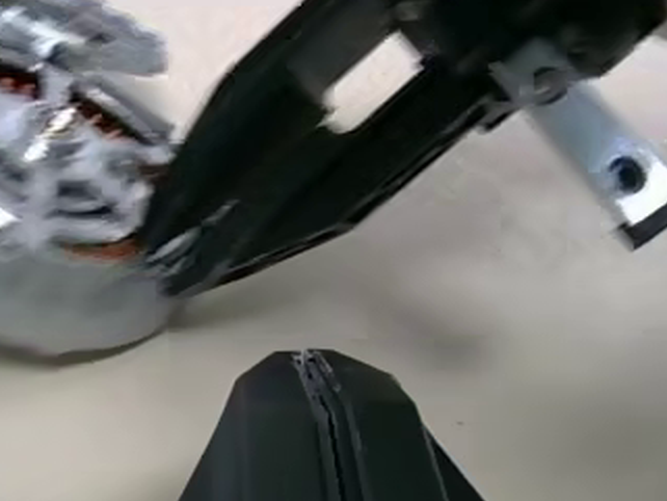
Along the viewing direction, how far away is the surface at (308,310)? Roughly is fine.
Roughly 209 mm.
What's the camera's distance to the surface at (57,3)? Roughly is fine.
Estimated at 224 mm.
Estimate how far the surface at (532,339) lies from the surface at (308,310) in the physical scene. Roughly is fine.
My estimate is 58 mm.
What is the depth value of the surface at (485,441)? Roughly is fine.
The camera is 181 mm from the surface at (485,441).
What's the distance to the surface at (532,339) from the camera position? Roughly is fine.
About 214 mm.
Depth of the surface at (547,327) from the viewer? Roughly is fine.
Approximately 220 mm.
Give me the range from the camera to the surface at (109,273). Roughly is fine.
About 164 mm from the camera.
